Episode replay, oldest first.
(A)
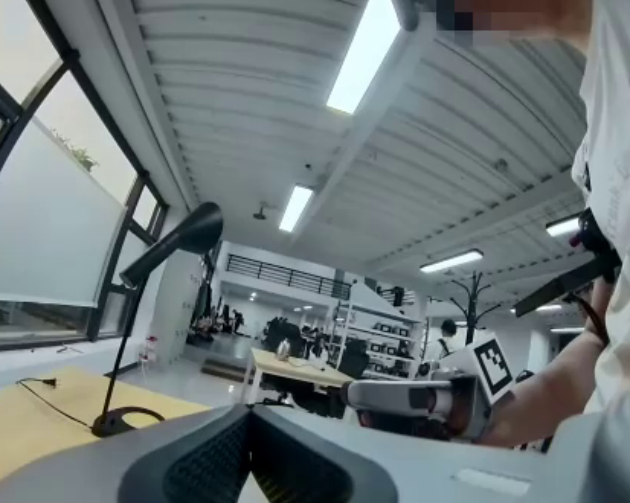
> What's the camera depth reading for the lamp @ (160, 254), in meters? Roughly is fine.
0.4 meters
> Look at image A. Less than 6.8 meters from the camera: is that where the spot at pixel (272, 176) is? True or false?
true
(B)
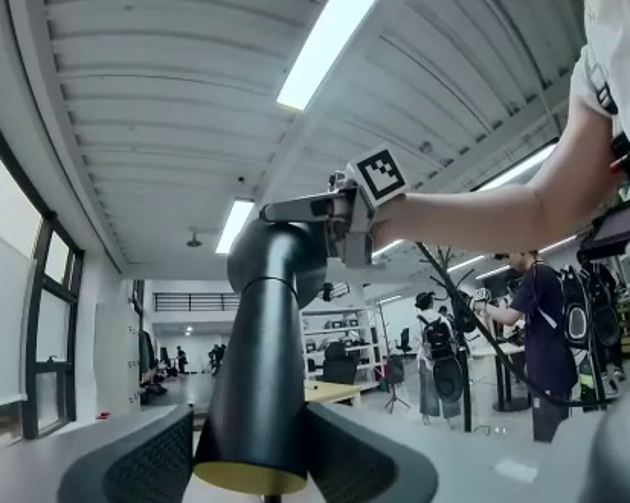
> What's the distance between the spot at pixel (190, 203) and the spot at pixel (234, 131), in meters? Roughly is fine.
1.1 meters
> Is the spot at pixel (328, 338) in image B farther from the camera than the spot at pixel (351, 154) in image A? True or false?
true
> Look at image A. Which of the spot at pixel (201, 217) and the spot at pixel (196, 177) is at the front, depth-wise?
the spot at pixel (201, 217)
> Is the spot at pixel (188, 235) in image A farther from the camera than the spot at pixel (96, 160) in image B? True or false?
false
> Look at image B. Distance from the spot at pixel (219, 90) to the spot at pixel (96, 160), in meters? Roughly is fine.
1.3 meters
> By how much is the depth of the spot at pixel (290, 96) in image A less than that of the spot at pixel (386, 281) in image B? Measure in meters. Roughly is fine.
3.7 meters
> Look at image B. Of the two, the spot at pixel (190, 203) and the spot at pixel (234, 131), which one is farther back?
the spot at pixel (190, 203)
